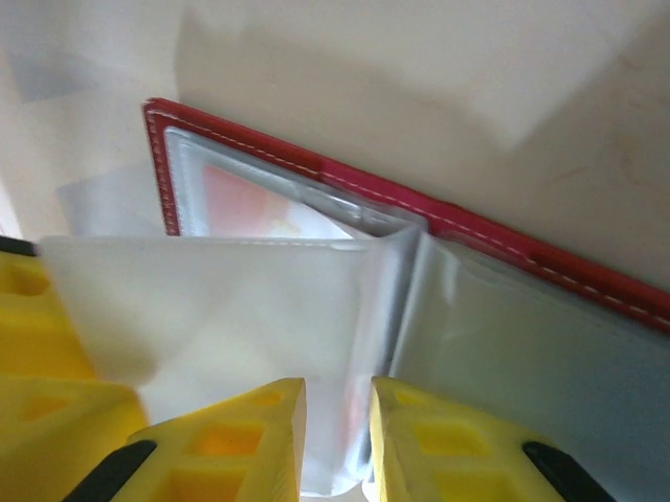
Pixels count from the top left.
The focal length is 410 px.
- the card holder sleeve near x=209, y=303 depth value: 8.7 centimetres.
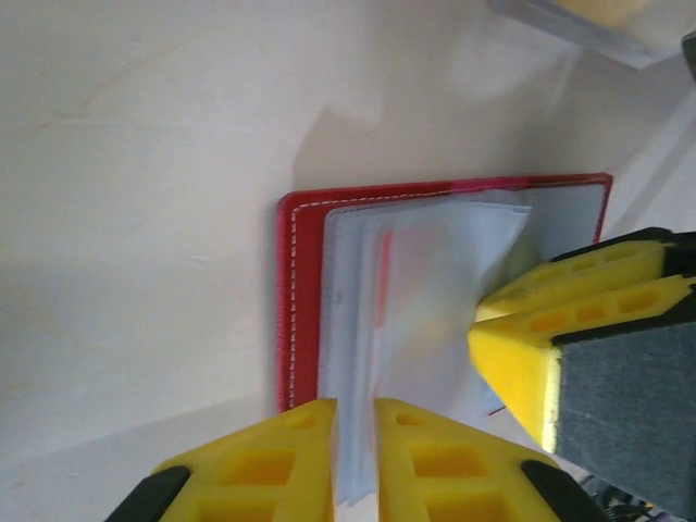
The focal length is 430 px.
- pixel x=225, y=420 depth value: 11.4 centimetres.
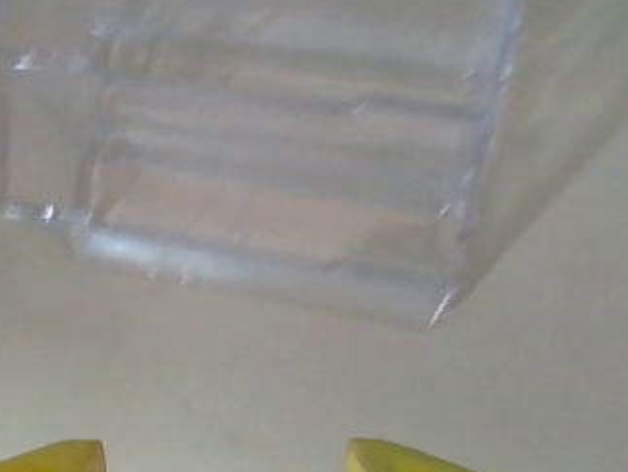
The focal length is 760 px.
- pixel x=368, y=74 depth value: 19.7 centimetres.
